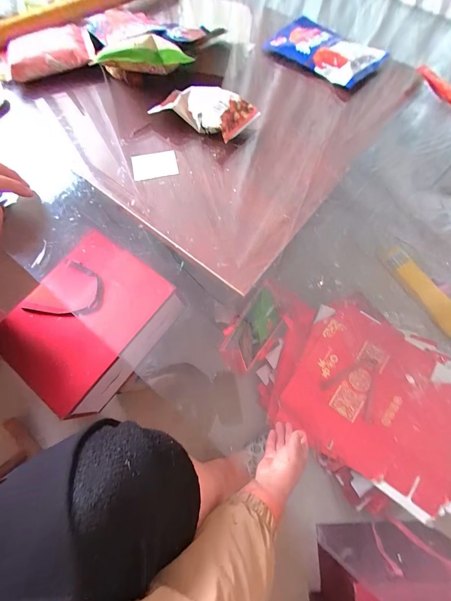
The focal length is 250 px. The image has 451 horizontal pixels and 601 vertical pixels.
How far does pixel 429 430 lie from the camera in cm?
55.2

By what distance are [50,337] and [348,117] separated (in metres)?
0.905

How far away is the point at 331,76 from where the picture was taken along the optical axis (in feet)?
1.303

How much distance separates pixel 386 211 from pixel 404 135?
23.1 cm

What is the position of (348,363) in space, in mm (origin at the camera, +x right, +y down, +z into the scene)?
(302, 156, 604)

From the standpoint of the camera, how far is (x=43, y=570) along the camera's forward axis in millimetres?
181

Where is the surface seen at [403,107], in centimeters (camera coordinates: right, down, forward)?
(42.1, -45.7, 57.8)

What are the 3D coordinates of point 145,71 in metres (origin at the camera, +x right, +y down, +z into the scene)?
(-0.114, -0.325, 0.348)

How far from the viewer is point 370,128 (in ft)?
2.182

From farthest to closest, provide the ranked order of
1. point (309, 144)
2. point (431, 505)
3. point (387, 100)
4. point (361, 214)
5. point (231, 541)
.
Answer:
point (361, 214), point (309, 144), point (387, 100), point (431, 505), point (231, 541)

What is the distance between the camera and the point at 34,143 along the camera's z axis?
20.36 inches

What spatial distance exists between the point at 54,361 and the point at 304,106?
2.942 ft

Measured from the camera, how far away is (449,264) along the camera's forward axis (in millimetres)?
770

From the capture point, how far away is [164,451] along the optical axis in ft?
0.894

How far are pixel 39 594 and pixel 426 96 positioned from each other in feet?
3.128

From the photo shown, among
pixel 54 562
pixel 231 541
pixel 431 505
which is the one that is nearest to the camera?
pixel 54 562

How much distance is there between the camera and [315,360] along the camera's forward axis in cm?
61.5

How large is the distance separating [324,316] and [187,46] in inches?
23.50

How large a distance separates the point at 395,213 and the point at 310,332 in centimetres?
49.8

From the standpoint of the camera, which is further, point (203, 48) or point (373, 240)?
point (373, 240)

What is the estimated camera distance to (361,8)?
0.520m

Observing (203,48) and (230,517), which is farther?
(203,48)

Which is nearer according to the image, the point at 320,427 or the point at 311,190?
the point at 320,427
